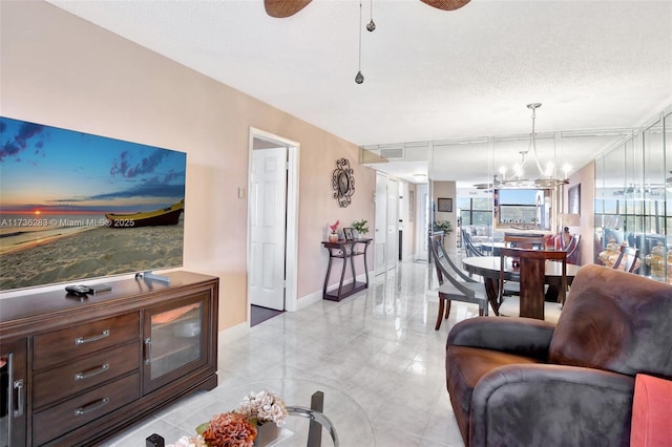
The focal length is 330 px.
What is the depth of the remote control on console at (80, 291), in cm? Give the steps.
Edges: (65, 291), (93, 291)
Actual size ≈ 15.5 cm
Size in pixels = 93 - 65 = 28 px
Distance from the camera = focal length × actual size / size in pixels = 330 × 15.5 / 28 = 182.7 cm
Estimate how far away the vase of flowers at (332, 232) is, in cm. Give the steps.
Edges: (337, 219), (335, 242)
Actual size ≈ 32.8 cm
Size in pixels = √((337 - 335)² + (242 - 219)²) = 23 px
Distance from the camera = focal length × actual size / size in pixels = 330 × 32.8 / 23 = 470.6 cm
